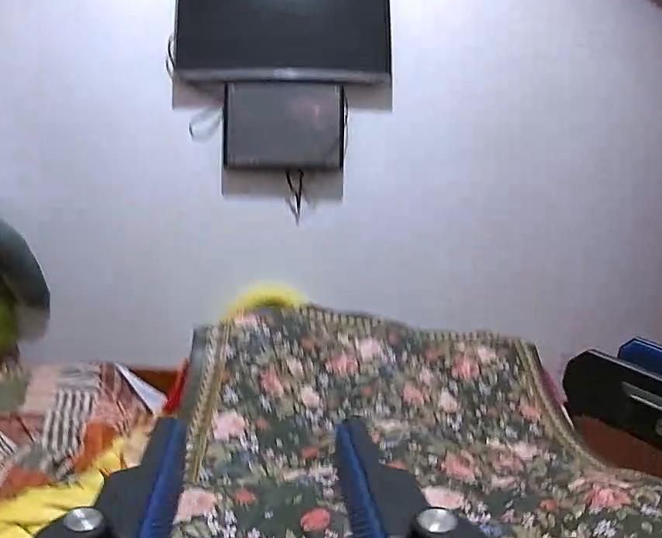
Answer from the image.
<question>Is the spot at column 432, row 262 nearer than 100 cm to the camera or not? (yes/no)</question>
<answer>No.</answer>
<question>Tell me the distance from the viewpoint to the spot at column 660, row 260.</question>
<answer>185 cm.</answer>
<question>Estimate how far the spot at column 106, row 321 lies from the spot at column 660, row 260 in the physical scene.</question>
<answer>244 cm.</answer>
